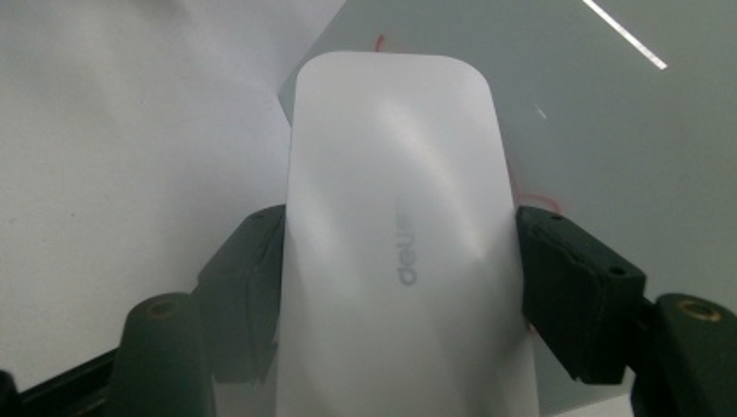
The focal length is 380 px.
pixel 139,94 depth value: 20.3 cm.
depth to the board at 607,131: 12.7 cm.
depth at the eraser at 395,233: 8.4 cm.
nearest to cam (pixel 47,225|pixel 595,370): Pixel 595,370.
farther from camera (pixel 296,311 vs pixel 484,42): Pixel 484,42.
depth at pixel 435,86: 10.1 cm.
distance from camera to pixel 30,174: 16.1 cm.
d(the eraser at 395,233, pixel 484,42): 11.0 cm.
